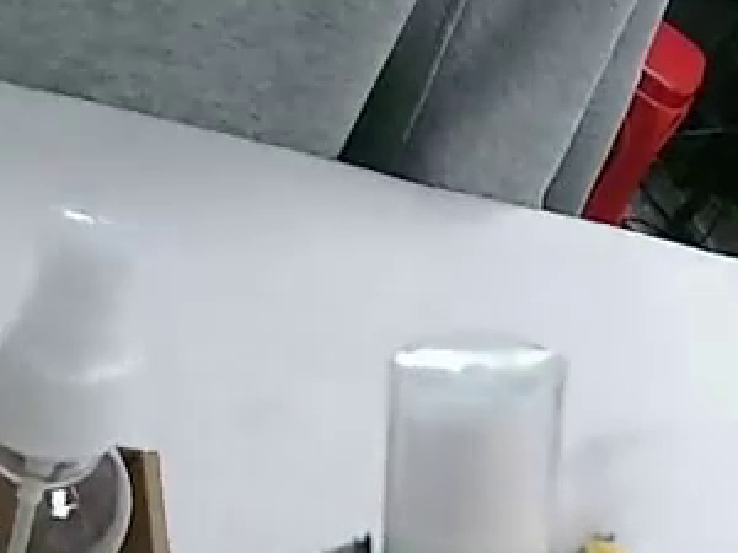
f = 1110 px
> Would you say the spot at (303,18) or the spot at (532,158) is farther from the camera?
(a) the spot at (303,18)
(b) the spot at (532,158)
(b) the spot at (532,158)
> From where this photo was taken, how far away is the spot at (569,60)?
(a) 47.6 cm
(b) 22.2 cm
(a) 47.6 cm
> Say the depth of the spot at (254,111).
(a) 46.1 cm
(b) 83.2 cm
(a) 46.1 cm
